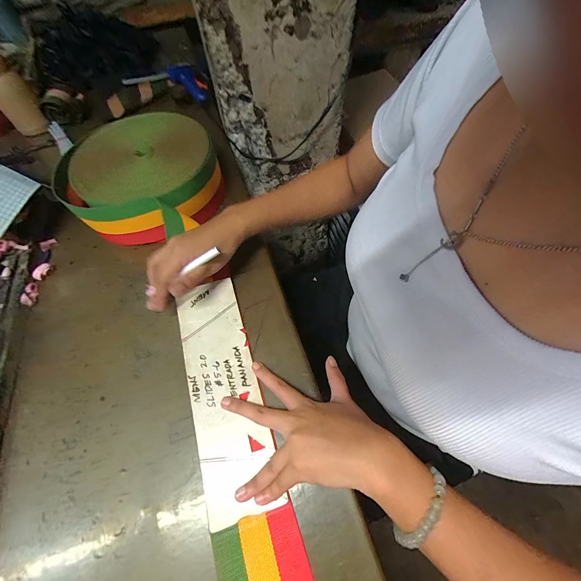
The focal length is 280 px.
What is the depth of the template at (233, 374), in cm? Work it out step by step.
Edge pixels: (195, 289), (249, 516)
Actual size ~ 26.7 cm
Apparent size = sqrt((249 - 195)**2 + (516 - 289)**2) = 233 px
Distance from the camera = focal length * actual size / apparent size = 280 * 26.7 / 233 = 32.1 cm
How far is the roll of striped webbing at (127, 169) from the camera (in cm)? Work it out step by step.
Edge pixels: (52, 178), (223, 177)
Actual size ~ 27.5 cm
Apparent size = sqrt((223 - 52)**2 + (178 - 177)**2) = 171 px
Distance from the camera = focal length * actual size / apparent size = 280 * 27.5 / 171 = 45.0 cm
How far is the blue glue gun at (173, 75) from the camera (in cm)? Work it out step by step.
Edge pixels: (122, 80), (206, 99)
Actual size ~ 18.5 cm
Apparent size = sqrt((206 - 122)**2 + (99 - 80)**2) = 86 px
Distance from the camera = focal length * actual size / apparent size = 280 * 18.5 / 86 = 60.2 cm
